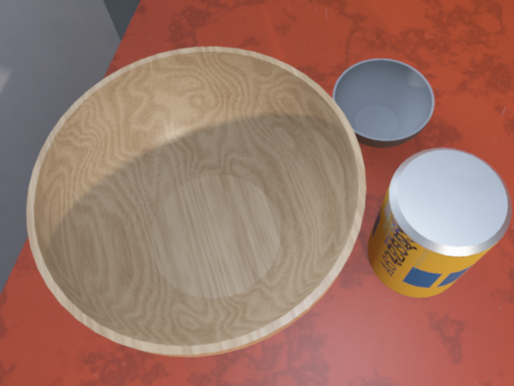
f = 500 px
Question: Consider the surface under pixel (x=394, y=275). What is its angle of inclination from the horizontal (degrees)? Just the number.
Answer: 90

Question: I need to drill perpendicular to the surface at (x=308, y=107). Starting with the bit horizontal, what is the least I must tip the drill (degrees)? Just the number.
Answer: 10

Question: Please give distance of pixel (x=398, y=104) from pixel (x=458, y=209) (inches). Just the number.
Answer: 7

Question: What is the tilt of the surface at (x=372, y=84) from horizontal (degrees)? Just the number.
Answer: 54

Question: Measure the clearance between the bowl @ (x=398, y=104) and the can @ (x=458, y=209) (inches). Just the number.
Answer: 2

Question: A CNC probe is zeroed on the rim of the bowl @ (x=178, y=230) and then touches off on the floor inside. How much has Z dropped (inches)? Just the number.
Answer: 4

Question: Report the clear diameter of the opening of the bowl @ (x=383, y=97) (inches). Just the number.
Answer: 3

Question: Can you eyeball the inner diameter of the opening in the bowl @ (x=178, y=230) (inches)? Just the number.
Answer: 8

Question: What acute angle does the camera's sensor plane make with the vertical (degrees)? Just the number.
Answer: 64

